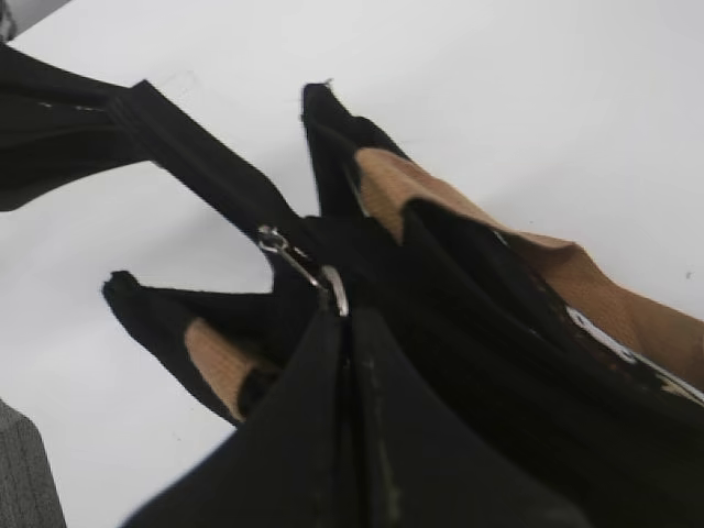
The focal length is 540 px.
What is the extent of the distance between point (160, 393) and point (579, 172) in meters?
0.308

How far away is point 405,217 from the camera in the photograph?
16.0 centimetres

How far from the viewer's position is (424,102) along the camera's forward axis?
0.394 m

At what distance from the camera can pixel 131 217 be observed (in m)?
0.433

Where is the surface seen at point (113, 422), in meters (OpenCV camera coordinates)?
(-0.162, 0.120, 0.366)

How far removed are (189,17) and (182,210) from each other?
20.6 cm

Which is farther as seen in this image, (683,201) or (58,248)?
(58,248)

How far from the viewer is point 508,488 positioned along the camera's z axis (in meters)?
0.061

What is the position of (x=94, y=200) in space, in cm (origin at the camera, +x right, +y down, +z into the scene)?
(-21.7, -3.6, 45.3)

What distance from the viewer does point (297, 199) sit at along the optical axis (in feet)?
1.277

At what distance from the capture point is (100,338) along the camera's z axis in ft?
1.299

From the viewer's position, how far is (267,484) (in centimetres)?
6.2

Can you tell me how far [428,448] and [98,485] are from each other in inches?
13.93

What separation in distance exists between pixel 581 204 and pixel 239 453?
307mm

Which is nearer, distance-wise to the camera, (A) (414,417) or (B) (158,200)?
(A) (414,417)

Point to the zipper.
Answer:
(303, 270)

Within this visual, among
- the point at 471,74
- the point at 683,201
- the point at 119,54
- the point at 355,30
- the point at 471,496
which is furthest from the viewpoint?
the point at 119,54

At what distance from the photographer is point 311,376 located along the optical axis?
90 mm
